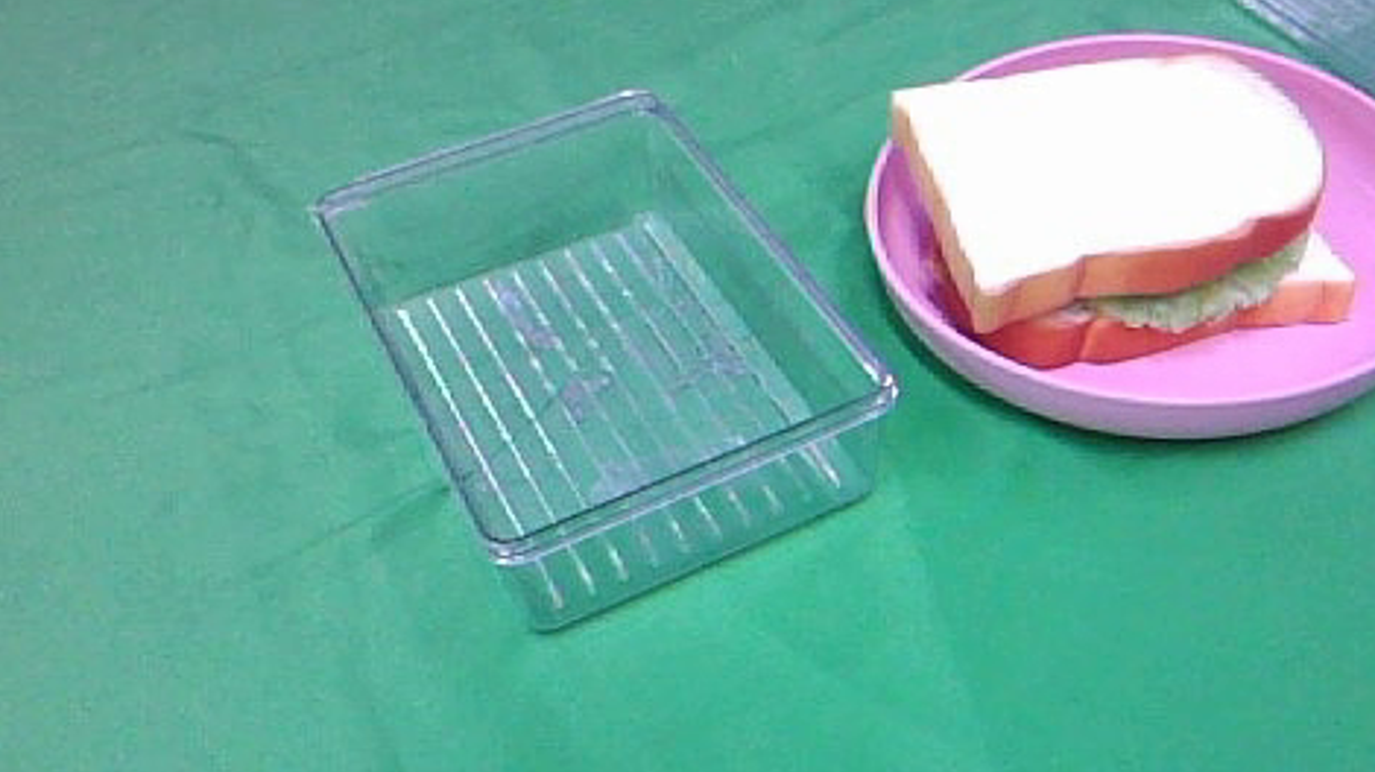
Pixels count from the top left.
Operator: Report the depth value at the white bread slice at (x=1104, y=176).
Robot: About 49.1 cm.
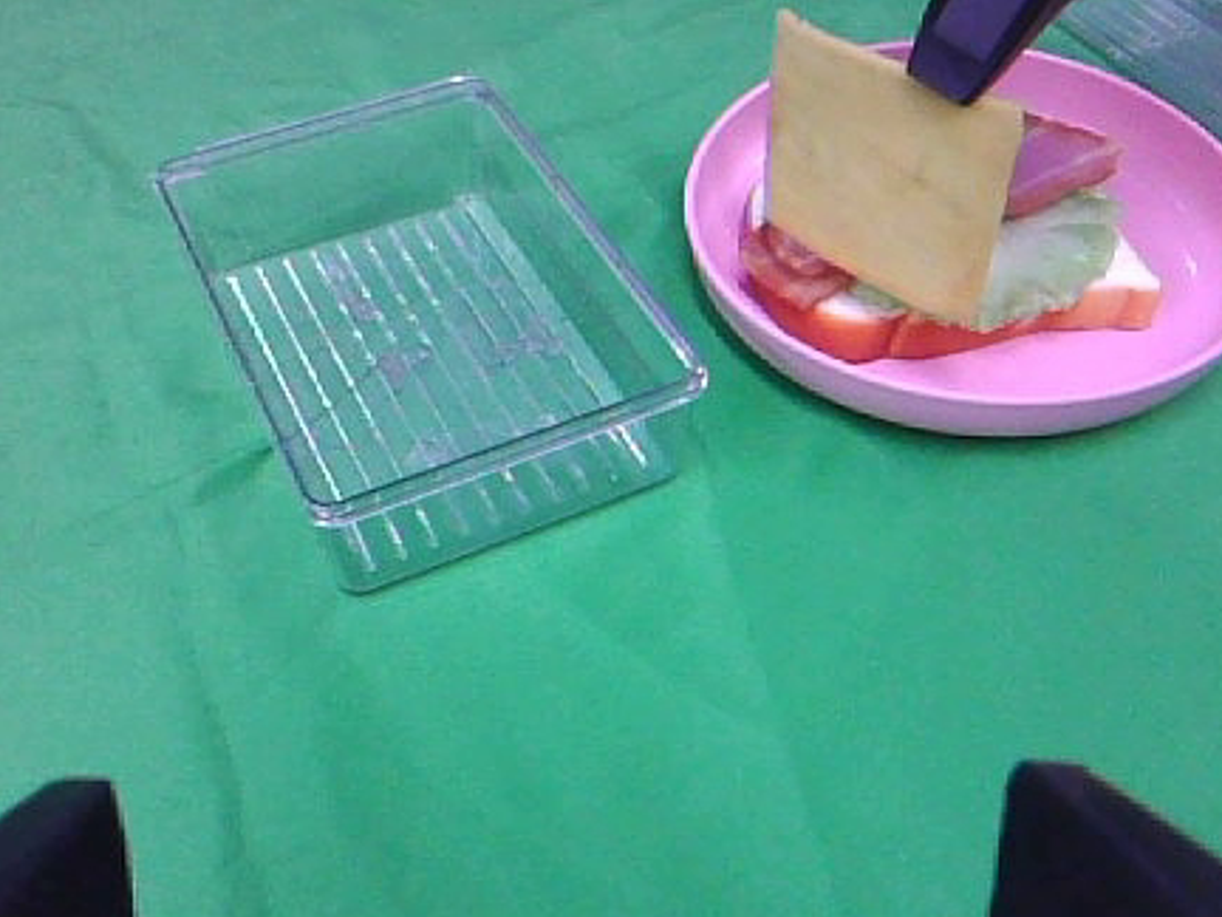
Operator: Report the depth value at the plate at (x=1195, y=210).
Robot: About 53.6 cm.
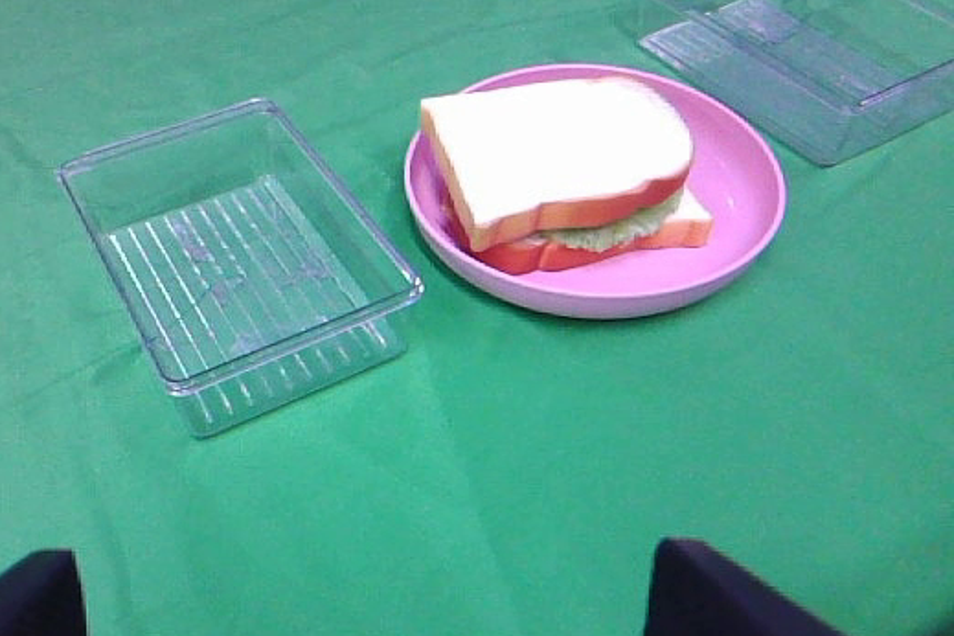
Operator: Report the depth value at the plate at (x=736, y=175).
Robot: About 53.8 cm.
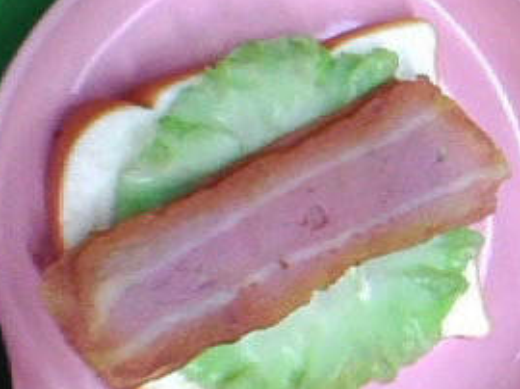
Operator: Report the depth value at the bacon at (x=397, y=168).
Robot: About 29.4 cm.
